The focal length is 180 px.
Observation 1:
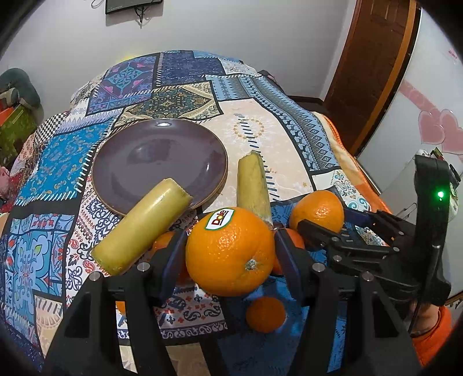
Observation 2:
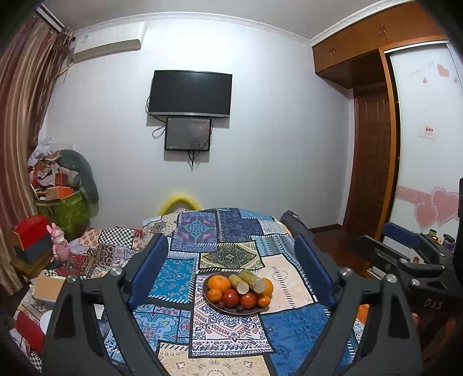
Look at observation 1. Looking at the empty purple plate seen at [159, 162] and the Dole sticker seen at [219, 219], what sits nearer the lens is the Dole sticker.
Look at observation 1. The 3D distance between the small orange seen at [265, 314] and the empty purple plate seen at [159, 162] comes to 22.8 cm.
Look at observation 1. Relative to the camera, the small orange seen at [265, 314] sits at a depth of 11.5 cm.
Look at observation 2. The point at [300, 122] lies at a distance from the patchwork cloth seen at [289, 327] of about 188.3 cm.
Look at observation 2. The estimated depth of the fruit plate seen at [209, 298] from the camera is 38.3 cm.
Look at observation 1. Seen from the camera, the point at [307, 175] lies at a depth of 25.4 cm.
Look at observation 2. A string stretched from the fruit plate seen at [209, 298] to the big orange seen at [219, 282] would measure 5.8 cm.
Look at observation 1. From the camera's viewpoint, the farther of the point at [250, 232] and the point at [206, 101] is the point at [206, 101].
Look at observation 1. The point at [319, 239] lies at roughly 14.0 cm from the camera.
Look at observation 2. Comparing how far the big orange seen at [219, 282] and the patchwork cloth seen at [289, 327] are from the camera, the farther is the big orange.
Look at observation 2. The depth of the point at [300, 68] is 163.3 cm.
